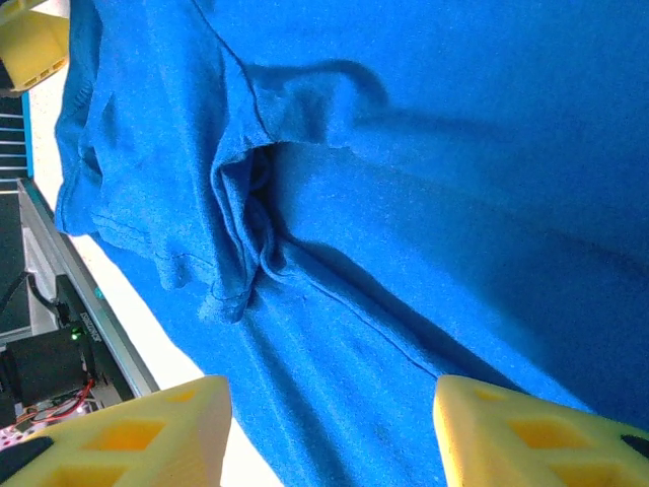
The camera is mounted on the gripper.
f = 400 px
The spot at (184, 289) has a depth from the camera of 21.8 centimetres.
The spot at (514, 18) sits 8.8 centimetres from the camera.
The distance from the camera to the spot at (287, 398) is 16.3 centimetres.
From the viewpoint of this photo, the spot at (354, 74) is 11.6 centimetres away.
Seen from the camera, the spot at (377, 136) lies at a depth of 11.3 centimetres.
